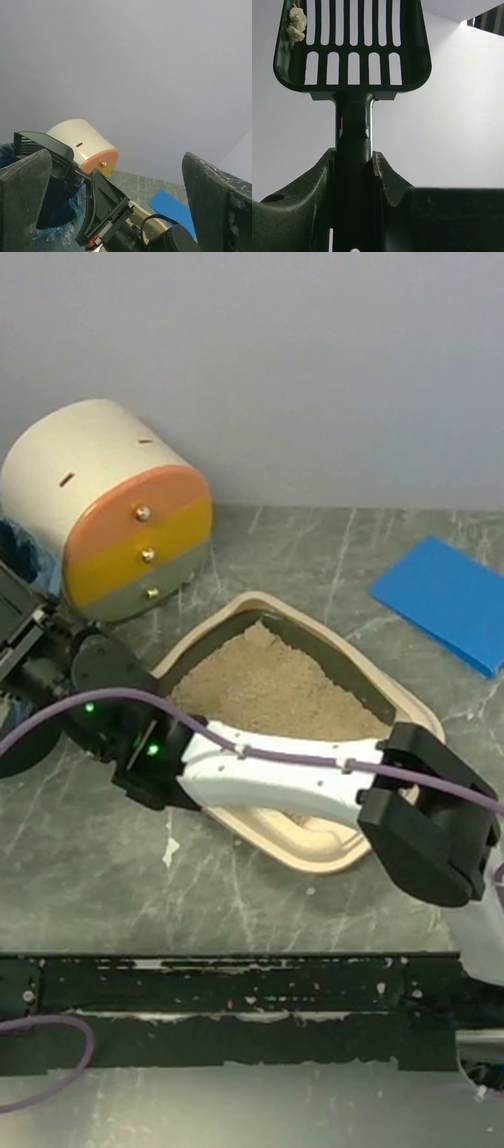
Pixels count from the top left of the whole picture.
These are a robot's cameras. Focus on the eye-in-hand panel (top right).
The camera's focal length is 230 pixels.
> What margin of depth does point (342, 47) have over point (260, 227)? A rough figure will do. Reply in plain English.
Estimated 13 centimetres.
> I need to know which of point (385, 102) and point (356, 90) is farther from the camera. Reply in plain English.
Point (385, 102) sits farther back.
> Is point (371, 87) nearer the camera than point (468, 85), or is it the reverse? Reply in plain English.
Point (371, 87) is closest.
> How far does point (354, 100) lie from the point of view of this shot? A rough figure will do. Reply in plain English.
I'd say 14 centimetres.
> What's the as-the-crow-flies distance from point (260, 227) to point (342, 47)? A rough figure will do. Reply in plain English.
roughly 15 centimetres
